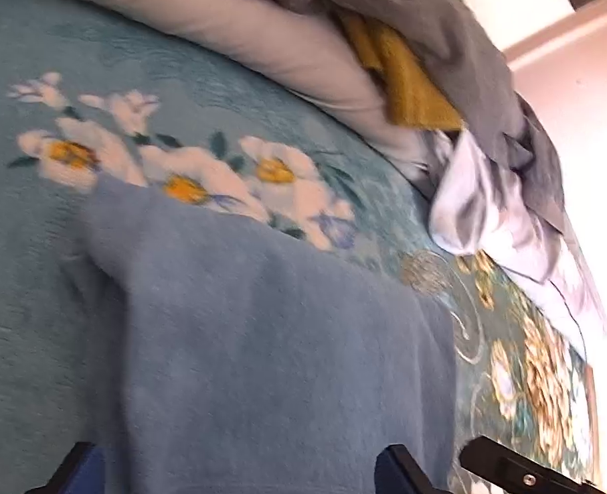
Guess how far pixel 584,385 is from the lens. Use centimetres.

around 80.3 cm

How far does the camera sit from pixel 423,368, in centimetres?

around 24.7 cm

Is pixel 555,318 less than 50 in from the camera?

yep

